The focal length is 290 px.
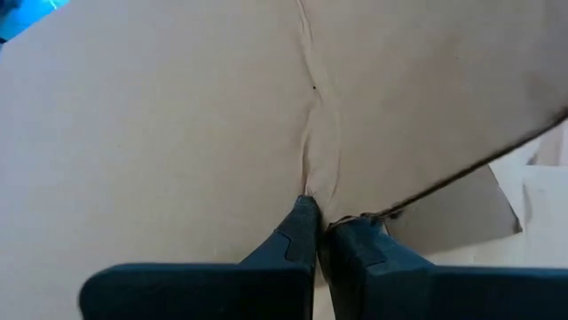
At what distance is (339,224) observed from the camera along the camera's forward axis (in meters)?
0.08

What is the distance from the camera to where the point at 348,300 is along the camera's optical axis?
0.06 metres

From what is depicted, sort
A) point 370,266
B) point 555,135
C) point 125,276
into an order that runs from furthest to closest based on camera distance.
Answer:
point 555,135 → point 370,266 → point 125,276

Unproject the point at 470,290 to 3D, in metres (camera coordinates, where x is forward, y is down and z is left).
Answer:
(0.035, 0.016, -0.023)

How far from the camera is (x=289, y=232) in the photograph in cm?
7.5

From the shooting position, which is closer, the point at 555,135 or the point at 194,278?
the point at 194,278

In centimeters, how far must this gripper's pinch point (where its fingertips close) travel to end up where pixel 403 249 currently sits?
4.6

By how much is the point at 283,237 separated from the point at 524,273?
1.89 inches

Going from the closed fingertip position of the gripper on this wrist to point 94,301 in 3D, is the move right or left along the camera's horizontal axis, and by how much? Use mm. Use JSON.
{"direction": "left", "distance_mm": 34}

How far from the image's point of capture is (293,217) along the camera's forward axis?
8.6cm

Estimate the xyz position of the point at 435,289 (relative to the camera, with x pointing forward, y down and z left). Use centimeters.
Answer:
(3.5, 1.6, -1.8)

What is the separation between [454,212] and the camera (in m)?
0.29

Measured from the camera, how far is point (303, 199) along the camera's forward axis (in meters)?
0.10

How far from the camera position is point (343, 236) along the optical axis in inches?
2.87

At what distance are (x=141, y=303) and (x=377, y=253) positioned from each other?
0.05 meters

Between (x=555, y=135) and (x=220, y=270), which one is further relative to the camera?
(x=555, y=135)

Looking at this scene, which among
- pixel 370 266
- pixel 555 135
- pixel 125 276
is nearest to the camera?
pixel 125 276

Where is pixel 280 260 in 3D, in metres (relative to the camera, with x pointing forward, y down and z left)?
(0.061, 0.021, 0.001)

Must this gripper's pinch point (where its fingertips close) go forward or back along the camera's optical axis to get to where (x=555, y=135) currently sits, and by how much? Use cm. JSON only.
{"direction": "forward", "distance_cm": 19.2}

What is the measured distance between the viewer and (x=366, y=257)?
63mm

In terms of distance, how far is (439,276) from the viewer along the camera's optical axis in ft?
0.12

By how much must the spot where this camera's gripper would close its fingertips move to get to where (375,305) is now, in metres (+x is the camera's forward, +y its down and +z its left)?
(-0.060, 0.006, -0.005)

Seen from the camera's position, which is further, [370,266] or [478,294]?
[370,266]

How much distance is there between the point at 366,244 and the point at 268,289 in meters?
0.04

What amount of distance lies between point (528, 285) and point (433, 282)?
0.01 m

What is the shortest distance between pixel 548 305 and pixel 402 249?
32 millimetres

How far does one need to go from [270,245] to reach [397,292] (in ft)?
0.11
